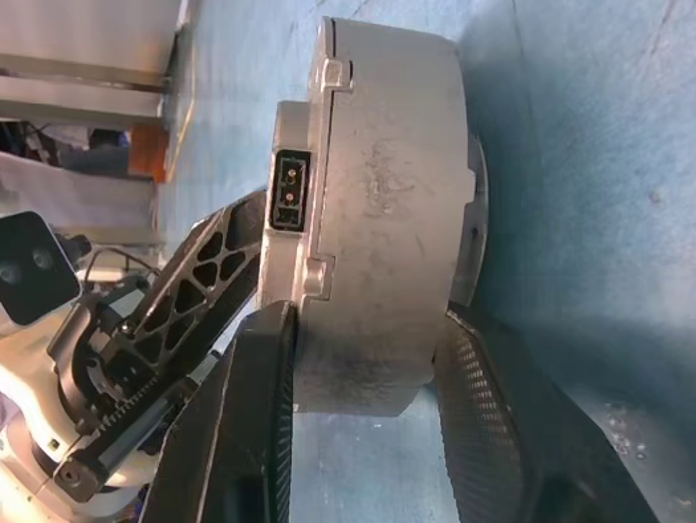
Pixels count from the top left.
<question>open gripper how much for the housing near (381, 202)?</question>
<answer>approx. 0.037 m</answer>
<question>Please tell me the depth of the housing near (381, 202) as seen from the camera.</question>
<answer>approx. 0.089 m</answer>
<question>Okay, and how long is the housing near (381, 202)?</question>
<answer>approx. 0.079 m</answer>
